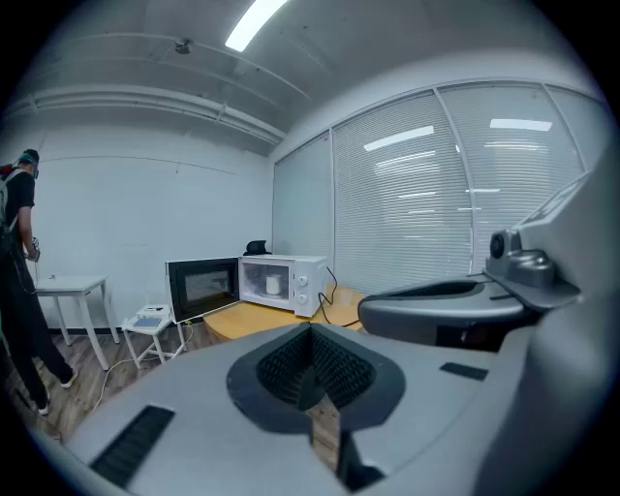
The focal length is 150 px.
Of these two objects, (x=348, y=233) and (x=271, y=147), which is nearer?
(x=348, y=233)

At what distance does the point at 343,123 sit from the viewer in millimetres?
1266

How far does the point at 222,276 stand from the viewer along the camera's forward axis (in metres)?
0.657

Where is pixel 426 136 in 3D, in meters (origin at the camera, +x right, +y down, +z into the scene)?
(0.903, -0.875, 0.775)

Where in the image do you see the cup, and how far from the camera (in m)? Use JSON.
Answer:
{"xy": [273, 286], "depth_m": 0.760}

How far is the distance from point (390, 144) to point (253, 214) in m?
2.079

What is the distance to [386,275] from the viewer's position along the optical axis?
1.075 metres

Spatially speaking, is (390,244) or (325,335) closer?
(325,335)

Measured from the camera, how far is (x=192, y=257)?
1634mm

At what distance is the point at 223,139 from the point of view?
183.3cm

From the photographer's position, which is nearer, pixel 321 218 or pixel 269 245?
pixel 321 218

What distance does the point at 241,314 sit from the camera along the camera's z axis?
622mm

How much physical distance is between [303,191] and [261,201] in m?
0.985

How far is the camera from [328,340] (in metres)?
0.085

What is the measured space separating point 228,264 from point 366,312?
0.739 meters

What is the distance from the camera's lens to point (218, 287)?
0.636 m

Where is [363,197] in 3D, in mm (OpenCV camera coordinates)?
(472, -455, 1193)

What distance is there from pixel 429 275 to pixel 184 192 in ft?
9.079
